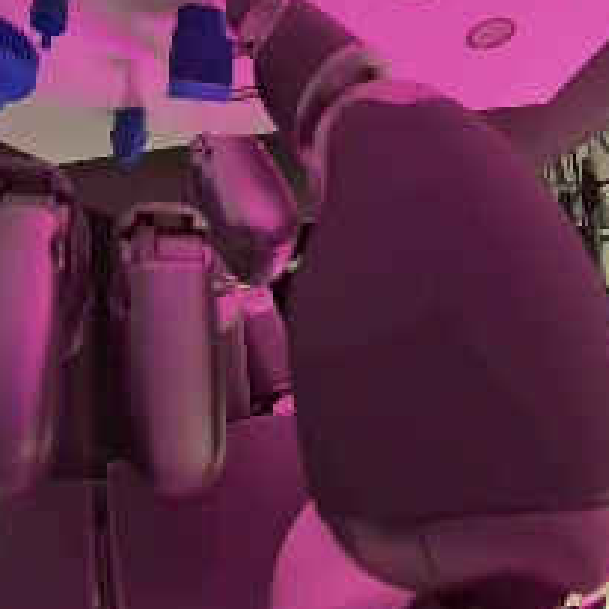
Prompt: Now find how far point (574, 129) is from point (117, 191). Give it in centimeters. Round it.
Response: roughly 46 cm

Prompt: When you look at this picture and think about how far things are from the camera, which would you say is nearer, point (551, 111) or point (117, 191)?
Response: point (551, 111)

Prompt: What distance is there between point (568, 4) and point (473, 49)? Give it in centimeters. Round it.
Response: roughly 5 cm

Prompt: Could you check which is nearer to the camera, point (568, 4) or point (473, 49)?
Response: point (568, 4)

Prompt: From the camera's point of view, which is nearer: point (506, 34) or point (111, 191)?
Response: point (506, 34)

Prompt: How far off is point (574, 129) from whoever took this picture? Give it in centimeters. Round it.
Response: roughly 31 cm

Prompt: distance point (551, 111) and point (111, 191)
Give it in centimeters. Round it.
Response: roughly 42 cm

